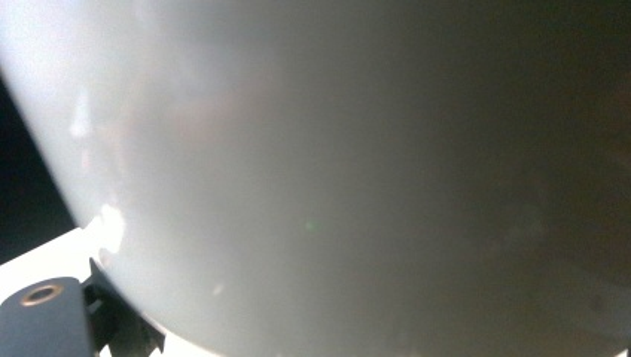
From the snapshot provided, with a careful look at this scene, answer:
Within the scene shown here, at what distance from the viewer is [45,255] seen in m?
0.440

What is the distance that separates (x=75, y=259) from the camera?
434mm

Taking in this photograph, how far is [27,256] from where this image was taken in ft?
1.436
